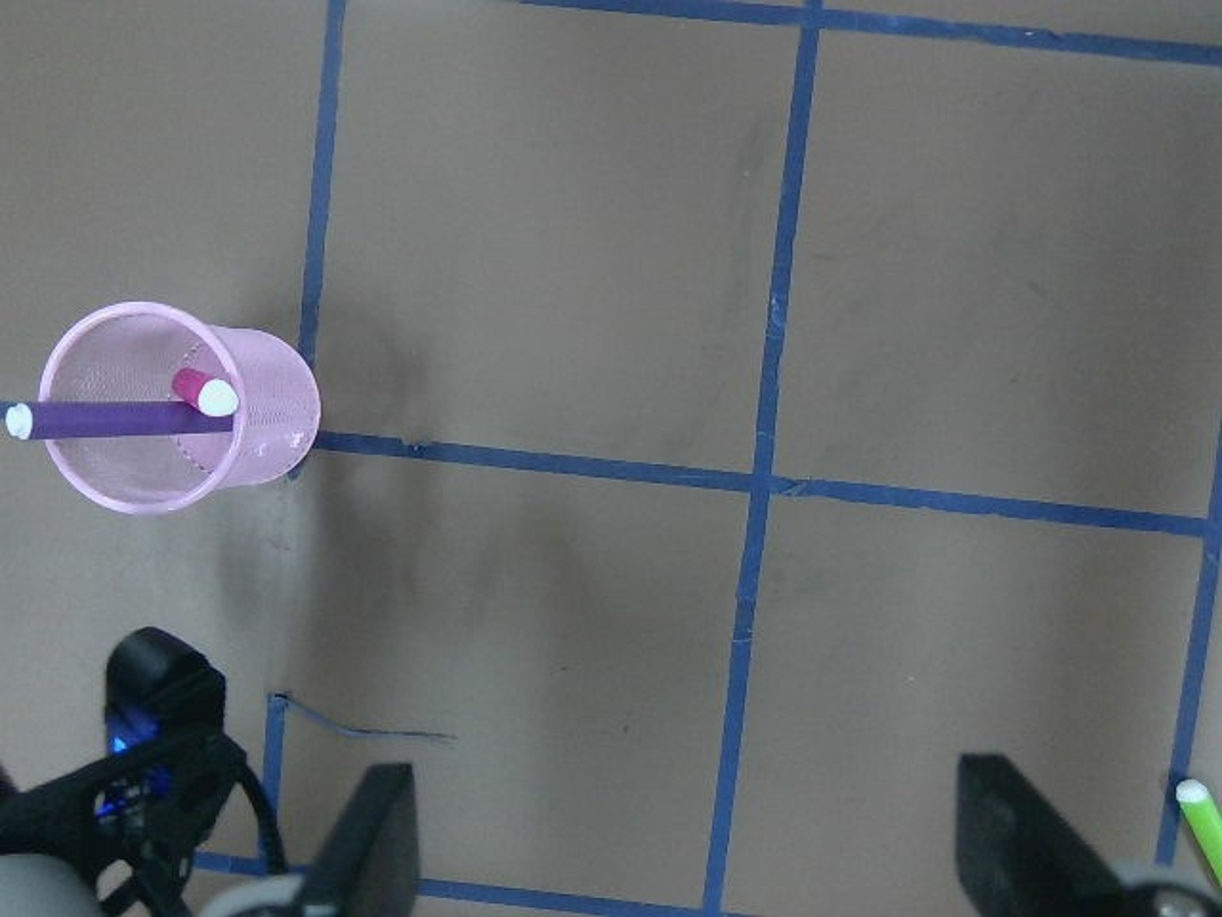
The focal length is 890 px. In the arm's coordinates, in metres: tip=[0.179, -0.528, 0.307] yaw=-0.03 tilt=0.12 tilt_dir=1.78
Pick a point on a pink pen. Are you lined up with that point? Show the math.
Pink pen: pixel (214, 400)
Where the gripper would land: (657, 567)
Error right in the image ≈ -0.175 m
Error up in the image ≈ 0.085 m
Image right, in the arm's axes = (cos(yaw), sin(yaw)) = (cos(-0.03), sin(-0.03)) = (1.000, -0.030)
Image up, in the arm's axes = (-sin(yaw), cos(yaw)) = (0.030, 1.000)
Move = error right × image right + error up × image up = -0.175 × (1.000, -0.030) + 0.085 × (0.030, 1.000) = (-0.172, 0.090) m
New position = tip + move = (0.179, -0.528) + (-0.172, 0.090) = (0.007, -0.438) m
Length of the move = √((-0.172)² + 0.090²) = 0.194 m
Lined up (within 0.02 m)? 0.194 ≥ 0.02, so no
